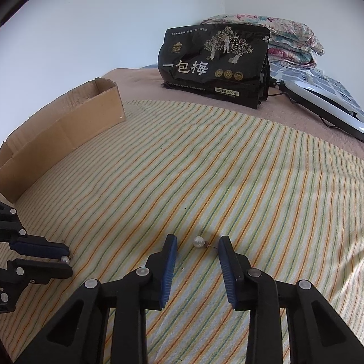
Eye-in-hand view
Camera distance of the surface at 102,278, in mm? 108 mm, roughly.
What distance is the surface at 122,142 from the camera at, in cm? Its depth is about 21.5 cm.
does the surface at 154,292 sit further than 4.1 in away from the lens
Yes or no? no
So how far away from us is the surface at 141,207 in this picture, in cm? Estimated at 14.6 cm.
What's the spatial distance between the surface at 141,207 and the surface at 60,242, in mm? Close to 92 mm.
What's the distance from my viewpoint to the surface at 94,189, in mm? Somewhere near 167 mm.
